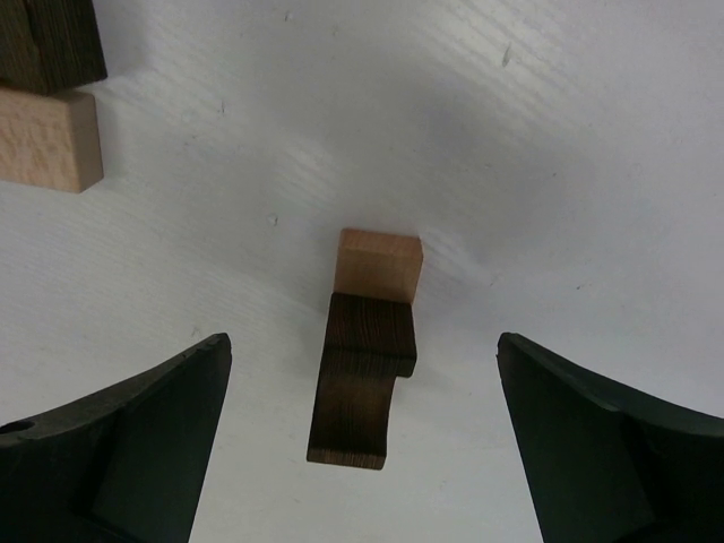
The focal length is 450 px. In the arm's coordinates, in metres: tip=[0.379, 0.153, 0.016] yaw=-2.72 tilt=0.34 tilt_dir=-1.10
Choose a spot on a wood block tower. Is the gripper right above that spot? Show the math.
Wood block tower: pixel (364, 373)
Spot straight below the gripper: (366, 332)
Gap right in the image: about 0.000 m
Gap up in the image: about -0.008 m
Image right, in the arm's axes = (cos(yaw), sin(yaw)) = (cos(-2.72), sin(-2.72)) = (-0.912, -0.409)
Image up, in the arm's axes = (-sin(yaw), cos(yaw)) = (0.409, -0.912)
Move = gap right * image right + gap up * image up = 0.000 * (-0.912, -0.409) + (-0.008) * (0.409, -0.912) = (-0.003, 0.007) m
Target = tip + move = (0.379, 0.153) + (-0.003, 0.007) = (0.376, 0.160) m
Distance to move = sqrt((-0.003)^2 + 0.007^2) = 0.008 m
Lined up (within 0.02 m)? 0.008 < 0.02, so yes
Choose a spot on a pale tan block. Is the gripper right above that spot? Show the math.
Pale tan block: pixel (381, 263)
Spot straight below the gripper: (366, 332)
Gap right in the image: about 0.005 m
Gap up in the image: about 0.018 m
Image right, in the arm's axes = (cos(yaw), sin(yaw)) = (cos(-2.72), sin(-2.72)) = (-0.912, -0.409)
Image up, in the arm's axes = (-sin(yaw), cos(yaw)) = (0.409, -0.912)
Move = gap right * image right + gap up * image up = 0.005 * (-0.912, -0.409) + 0.018 * (0.409, -0.912) = (0.003, -0.018) m
Target = tip + move = (0.379, 0.153) + (0.003, -0.018) = (0.382, 0.135) m
Distance to move = sqrt(0.003^2 + (-0.018)^2) = 0.018 m
Lined up (within 0.02 m)? 0.018 < 0.02, so yes
